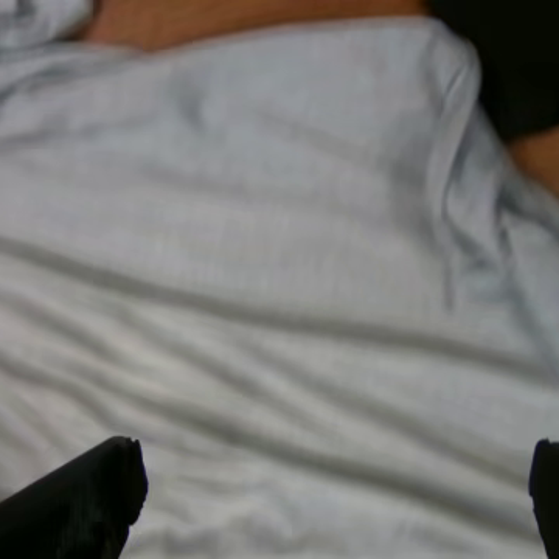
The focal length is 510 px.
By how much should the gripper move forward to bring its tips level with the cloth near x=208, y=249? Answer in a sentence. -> To be level with the cloth near x=208, y=249, the gripper must still advance 19.0 centimeters.
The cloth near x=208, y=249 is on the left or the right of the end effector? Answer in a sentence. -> Compared with the jaws, the cloth near x=208, y=249 is off to the left.
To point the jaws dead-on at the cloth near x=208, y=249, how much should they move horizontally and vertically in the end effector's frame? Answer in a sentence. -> Aligning the claw with the cloth near x=208, y=249 in the gripper's own frame takes 7.3 centimeters left and 3.1 centimeters down.
